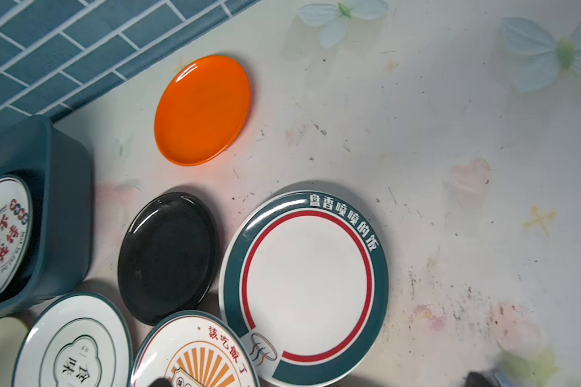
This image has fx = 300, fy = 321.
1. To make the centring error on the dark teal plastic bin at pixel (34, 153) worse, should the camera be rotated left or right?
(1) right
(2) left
1
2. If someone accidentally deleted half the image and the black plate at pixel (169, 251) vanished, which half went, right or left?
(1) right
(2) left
2
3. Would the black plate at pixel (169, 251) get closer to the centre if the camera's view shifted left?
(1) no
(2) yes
2
